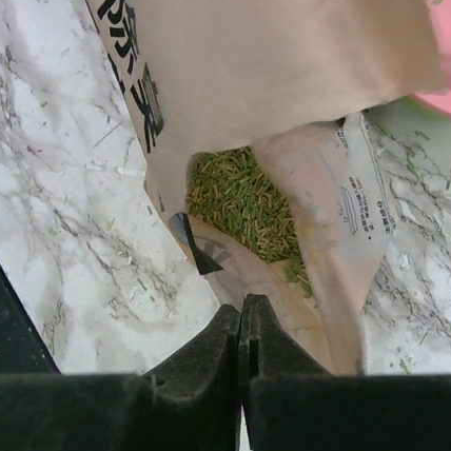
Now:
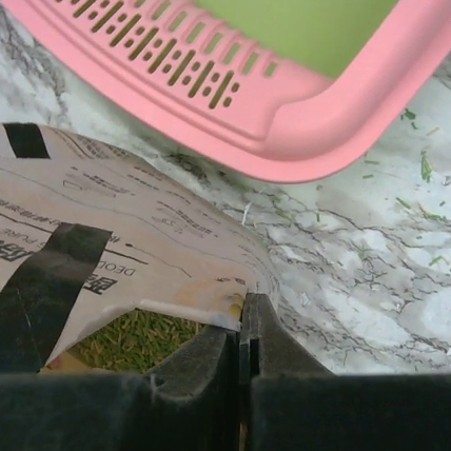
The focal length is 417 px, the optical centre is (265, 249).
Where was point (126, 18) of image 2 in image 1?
out of view
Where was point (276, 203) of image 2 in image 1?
[410, 157]
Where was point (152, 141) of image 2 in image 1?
hidden
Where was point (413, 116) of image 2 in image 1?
out of view
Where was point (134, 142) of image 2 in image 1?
hidden
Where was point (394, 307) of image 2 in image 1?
out of view
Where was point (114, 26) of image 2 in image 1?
out of view
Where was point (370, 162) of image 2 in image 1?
out of view
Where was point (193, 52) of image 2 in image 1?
out of view
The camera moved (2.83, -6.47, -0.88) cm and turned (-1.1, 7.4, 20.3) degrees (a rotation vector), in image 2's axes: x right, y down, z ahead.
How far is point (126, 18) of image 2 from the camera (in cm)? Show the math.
Same point in image 1: out of view, so can't triangulate
Depth ≈ 23.3 cm
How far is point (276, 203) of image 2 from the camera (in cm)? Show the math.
Same point in image 1: (410, 157)
Lens distortion: small
Corrected for the turn = (410, 157) rotated by (1.1, -7.4, -20.3) degrees = (313, 117)
Parallax in y = 117 − 203 = -86 px
Pixels from centre = 117 − 249 = -132 px
Depth = (focal length × move down − pixels from centre × move ahead) / parallax = (417 × (-6.47) − (-132) × (-0.88)) / (-86) = (-2697.99 − 116.16) / (-86) = -2814.15 / (-86) = 32.7 cm
